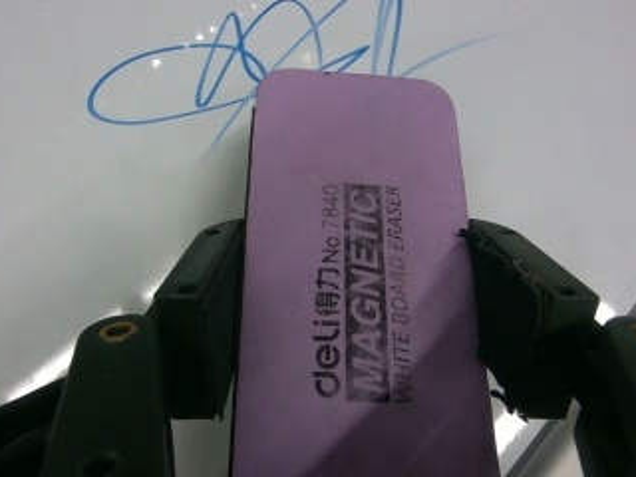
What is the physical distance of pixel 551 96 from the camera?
14.7cm

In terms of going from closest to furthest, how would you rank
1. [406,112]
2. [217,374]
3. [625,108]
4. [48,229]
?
[217,374] < [406,112] < [48,229] < [625,108]

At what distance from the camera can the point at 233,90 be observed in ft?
0.465

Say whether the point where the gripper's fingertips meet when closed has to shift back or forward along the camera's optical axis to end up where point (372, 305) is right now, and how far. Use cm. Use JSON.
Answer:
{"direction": "back", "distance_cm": 3.3}

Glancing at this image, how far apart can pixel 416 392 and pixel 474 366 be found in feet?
0.040

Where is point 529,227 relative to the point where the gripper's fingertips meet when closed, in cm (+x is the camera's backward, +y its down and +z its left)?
(-1.6, -1.1, -5.5)

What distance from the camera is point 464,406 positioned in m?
0.077

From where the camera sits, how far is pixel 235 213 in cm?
12.7

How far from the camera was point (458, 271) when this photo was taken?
0.085m

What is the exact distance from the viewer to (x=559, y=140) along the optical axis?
5.56 inches

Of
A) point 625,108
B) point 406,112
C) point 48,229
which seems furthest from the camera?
point 625,108

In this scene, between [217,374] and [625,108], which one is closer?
[217,374]

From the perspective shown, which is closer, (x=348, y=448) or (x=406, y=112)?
(x=348, y=448)

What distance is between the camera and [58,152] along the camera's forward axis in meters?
0.131

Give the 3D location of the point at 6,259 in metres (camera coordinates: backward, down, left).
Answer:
(-0.119, 0.006, 0.087)

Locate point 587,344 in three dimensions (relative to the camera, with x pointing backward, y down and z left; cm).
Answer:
(-6.7, 1.7, -4.2)

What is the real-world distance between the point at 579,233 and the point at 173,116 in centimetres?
13.1

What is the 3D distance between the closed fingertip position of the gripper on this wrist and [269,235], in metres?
0.036

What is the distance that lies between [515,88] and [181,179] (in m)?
0.115

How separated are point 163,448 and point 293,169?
0.057 m

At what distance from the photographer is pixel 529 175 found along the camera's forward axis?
5.36 inches

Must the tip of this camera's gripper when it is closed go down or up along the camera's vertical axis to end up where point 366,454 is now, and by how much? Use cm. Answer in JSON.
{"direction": "down", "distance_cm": 2.9}

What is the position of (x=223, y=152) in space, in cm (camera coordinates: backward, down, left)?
(-13.4, -2.7, 2.9)

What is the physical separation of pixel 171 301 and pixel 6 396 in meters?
0.076

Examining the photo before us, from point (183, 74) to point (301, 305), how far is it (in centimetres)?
10.1

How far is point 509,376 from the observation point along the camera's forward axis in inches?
2.86

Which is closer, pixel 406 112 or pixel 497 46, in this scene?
pixel 406 112
